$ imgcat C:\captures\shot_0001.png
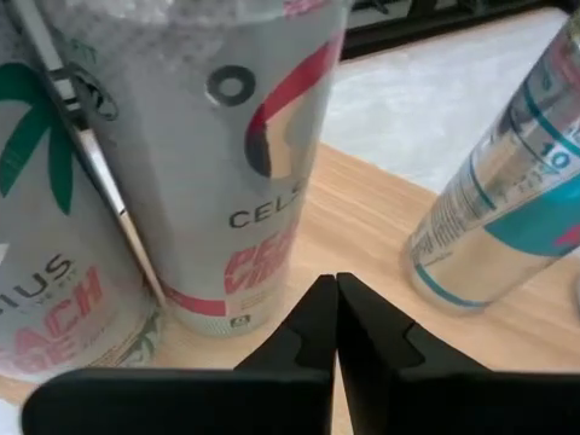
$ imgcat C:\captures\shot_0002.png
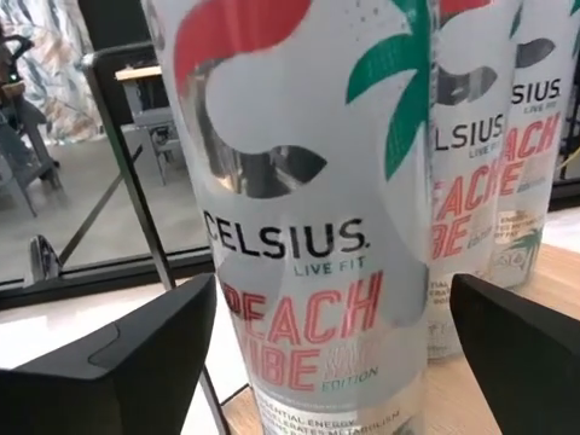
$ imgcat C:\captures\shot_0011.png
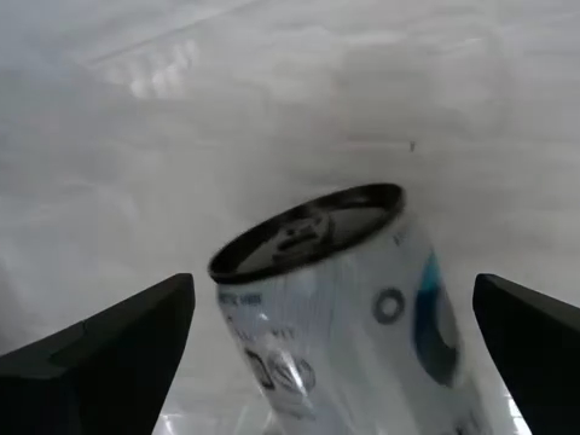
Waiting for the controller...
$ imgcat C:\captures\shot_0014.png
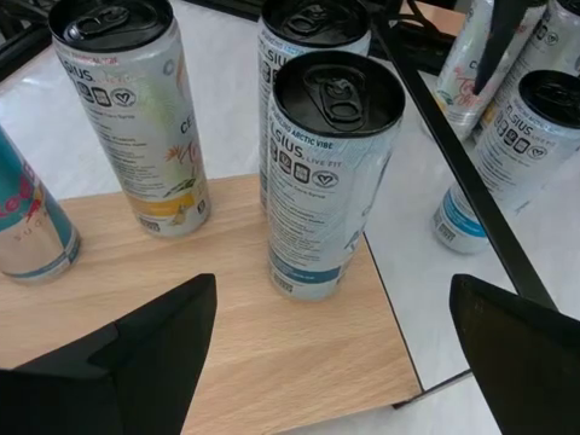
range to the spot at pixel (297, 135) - 0.149 m
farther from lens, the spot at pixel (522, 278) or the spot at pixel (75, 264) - The spot at pixel (75, 264)
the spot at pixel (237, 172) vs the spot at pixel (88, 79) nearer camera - The spot at pixel (88, 79)
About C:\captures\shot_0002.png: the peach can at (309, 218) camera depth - 0.073 m
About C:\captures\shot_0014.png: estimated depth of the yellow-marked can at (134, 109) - 0.192 m
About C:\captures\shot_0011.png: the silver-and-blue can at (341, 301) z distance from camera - 0.080 m
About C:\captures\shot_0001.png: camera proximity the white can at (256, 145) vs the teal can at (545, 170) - The white can
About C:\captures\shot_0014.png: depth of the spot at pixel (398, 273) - 0.345 m
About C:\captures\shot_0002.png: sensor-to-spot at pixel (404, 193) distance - 0.076 m
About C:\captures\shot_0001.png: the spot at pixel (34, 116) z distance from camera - 0.066 m
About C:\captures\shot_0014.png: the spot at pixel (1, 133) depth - 0.199 m
